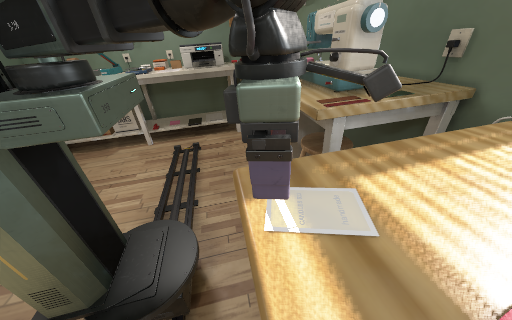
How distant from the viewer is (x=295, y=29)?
0.17m

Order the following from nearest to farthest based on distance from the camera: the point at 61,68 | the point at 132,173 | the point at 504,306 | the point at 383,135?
the point at 504,306
the point at 61,68
the point at 383,135
the point at 132,173

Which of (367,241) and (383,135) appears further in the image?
(383,135)

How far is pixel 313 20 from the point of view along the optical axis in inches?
35.11

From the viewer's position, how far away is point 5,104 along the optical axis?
35.0 centimetres

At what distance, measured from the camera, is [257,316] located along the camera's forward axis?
80.9 cm

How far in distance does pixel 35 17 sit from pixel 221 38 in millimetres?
2522

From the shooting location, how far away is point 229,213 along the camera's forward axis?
1313 millimetres

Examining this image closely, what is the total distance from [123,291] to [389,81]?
939 millimetres

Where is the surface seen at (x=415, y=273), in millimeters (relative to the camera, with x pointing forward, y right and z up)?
(198, 162, -116)

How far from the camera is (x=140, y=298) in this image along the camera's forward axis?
2.194ft

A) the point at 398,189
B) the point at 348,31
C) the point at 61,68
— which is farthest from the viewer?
the point at 348,31

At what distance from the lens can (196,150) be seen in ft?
6.76

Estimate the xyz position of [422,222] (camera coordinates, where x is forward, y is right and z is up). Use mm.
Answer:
(250, 214, -80)

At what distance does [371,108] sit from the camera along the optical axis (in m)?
0.65

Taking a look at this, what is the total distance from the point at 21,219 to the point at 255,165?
25.39 inches

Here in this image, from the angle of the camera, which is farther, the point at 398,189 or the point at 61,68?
the point at 61,68

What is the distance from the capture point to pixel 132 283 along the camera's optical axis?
70.6 centimetres

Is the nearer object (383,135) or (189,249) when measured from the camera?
(189,249)

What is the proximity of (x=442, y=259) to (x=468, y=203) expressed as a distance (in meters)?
0.12

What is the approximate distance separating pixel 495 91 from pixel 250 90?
0.97 meters

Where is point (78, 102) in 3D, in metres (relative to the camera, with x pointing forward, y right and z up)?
(0.374, -0.341, 0.110)

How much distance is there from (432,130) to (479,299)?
0.86 meters
